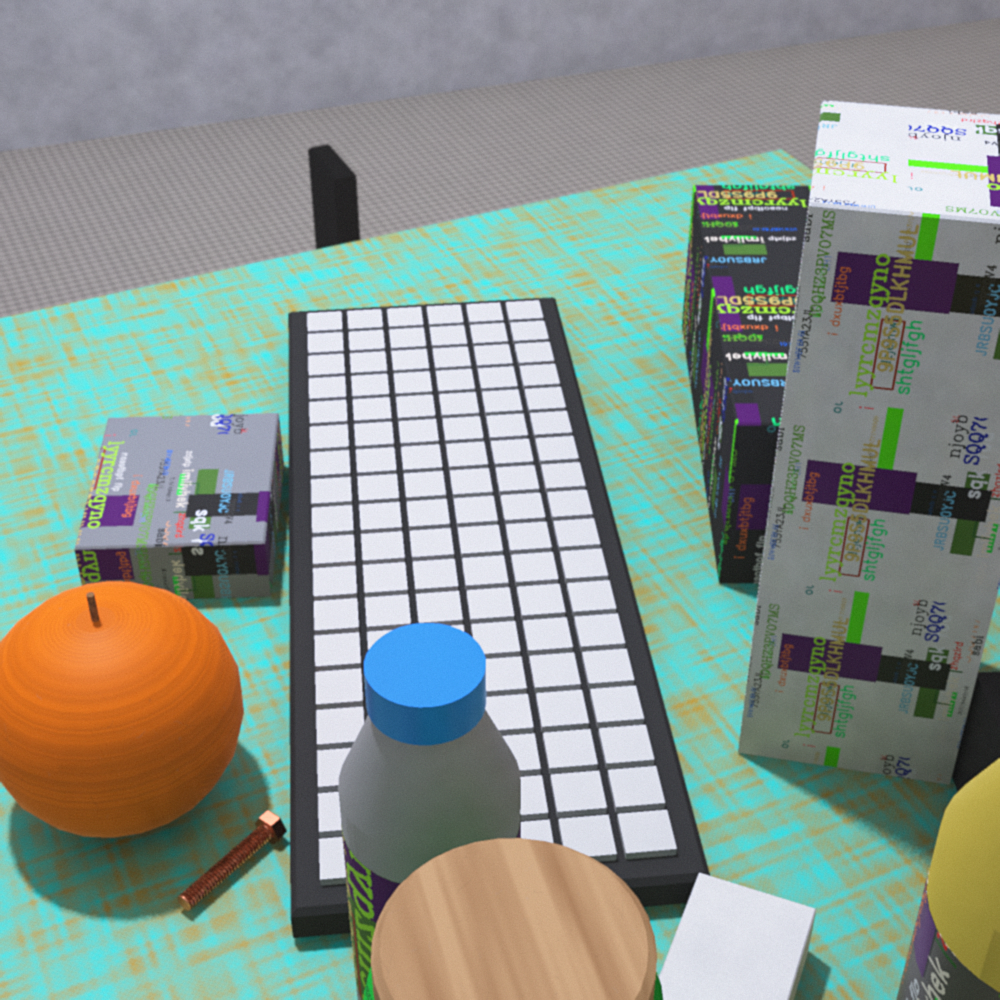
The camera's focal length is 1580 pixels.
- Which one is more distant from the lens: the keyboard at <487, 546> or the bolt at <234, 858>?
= keyboard
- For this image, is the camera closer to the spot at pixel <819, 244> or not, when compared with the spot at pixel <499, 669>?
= yes
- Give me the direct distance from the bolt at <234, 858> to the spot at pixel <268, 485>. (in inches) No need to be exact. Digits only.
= 7
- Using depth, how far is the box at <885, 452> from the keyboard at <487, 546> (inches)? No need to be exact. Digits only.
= 8
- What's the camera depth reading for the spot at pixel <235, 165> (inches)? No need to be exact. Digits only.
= 106
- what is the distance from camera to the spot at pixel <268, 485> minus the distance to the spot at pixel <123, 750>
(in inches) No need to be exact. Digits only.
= 6
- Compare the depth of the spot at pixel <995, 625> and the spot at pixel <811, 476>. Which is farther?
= spot at pixel <995, 625>
